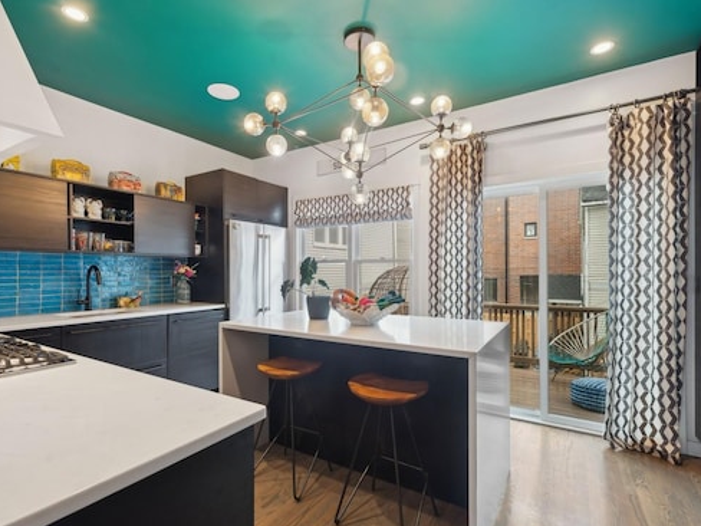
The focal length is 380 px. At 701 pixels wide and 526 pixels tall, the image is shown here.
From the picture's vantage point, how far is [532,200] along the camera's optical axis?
135 inches

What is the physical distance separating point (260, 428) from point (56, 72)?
3.04 meters

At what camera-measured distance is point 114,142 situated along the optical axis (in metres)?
3.51

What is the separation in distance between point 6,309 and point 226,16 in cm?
273

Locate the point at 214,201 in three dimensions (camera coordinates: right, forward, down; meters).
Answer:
(-1.43, 3.93, -0.64)

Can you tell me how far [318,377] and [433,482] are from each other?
0.90 meters

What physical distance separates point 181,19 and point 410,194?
2327 mm

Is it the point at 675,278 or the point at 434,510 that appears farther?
the point at 675,278

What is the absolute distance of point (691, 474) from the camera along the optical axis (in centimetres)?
242

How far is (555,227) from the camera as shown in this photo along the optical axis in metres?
3.30

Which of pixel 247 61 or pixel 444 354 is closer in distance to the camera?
pixel 444 354

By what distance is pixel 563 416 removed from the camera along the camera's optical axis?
3.23m

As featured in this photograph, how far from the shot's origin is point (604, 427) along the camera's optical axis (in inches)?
117

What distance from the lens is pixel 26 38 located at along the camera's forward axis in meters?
2.35

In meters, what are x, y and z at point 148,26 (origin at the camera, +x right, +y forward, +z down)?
(-1.24, 2.31, -1.44)

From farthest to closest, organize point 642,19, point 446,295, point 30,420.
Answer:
point 446,295 → point 642,19 → point 30,420

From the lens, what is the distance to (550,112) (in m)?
3.18

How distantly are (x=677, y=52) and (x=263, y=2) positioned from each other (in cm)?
278

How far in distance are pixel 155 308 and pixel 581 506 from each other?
349cm

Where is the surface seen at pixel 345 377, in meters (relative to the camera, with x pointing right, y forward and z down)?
(-0.04, 2.37, 0.72)

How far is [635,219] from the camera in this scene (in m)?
2.76

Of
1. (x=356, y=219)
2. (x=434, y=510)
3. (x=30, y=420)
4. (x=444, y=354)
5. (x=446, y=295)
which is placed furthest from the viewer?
(x=356, y=219)

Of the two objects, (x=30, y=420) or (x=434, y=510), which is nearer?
(x=30, y=420)
